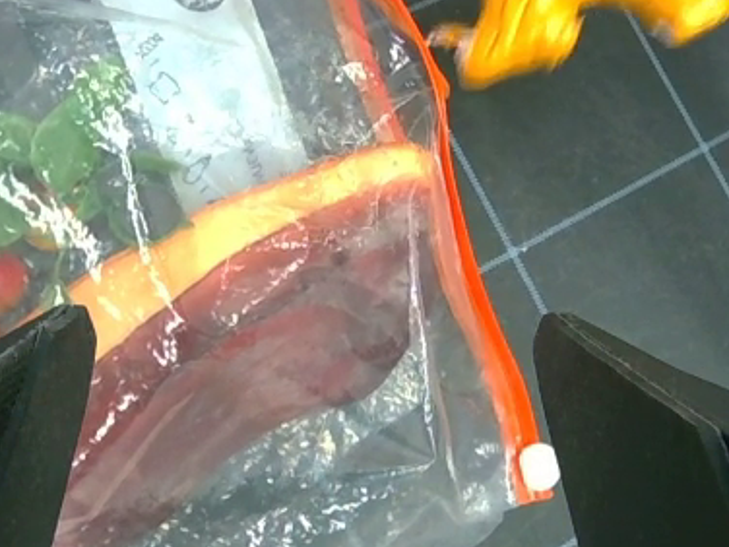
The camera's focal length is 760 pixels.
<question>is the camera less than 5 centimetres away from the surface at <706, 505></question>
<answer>No.</answer>
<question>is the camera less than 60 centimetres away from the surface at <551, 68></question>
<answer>Yes.</answer>
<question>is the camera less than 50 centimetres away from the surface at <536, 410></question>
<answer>Yes.</answer>
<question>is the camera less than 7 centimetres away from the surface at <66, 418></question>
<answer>No.</answer>
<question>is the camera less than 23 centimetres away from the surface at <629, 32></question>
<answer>No.</answer>
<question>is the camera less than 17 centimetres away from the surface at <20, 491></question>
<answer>Yes.</answer>
